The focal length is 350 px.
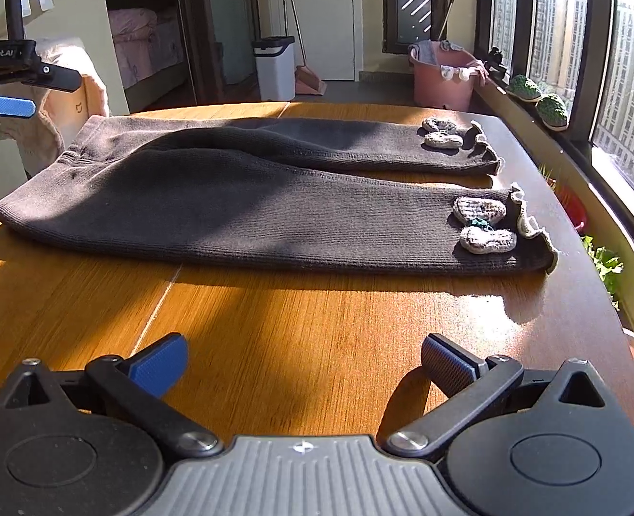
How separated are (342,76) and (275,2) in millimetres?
729

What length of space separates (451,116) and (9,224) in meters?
0.507

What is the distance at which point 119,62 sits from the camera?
5.298 ft

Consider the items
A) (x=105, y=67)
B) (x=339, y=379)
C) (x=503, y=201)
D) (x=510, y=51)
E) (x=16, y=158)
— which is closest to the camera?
(x=339, y=379)

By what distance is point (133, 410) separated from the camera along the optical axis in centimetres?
6.5

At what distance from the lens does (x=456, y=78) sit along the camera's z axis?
1.678m

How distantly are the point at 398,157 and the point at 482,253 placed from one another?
0.131 m

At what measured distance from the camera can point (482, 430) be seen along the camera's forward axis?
0.058 meters

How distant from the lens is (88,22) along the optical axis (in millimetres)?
650

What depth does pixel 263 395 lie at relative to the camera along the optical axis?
159mm

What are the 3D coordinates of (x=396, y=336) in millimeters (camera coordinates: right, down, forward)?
(41, 40, 181)

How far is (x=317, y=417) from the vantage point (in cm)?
15.0

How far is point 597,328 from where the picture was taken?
6.68 inches

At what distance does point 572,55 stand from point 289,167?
1.542 metres

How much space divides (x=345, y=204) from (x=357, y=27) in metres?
2.449

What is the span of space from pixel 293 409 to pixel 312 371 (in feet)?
0.072

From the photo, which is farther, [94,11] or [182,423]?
[94,11]

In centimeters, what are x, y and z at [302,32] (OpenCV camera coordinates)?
(-8.5, -155.7, 215.4)

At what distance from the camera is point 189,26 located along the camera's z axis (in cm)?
138.9

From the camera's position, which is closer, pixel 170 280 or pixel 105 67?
pixel 170 280

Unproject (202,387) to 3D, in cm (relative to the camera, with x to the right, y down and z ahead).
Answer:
(-5.5, 6.3, 16.2)

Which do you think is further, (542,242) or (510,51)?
(510,51)

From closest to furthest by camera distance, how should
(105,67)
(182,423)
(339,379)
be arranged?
(182,423) < (339,379) < (105,67)
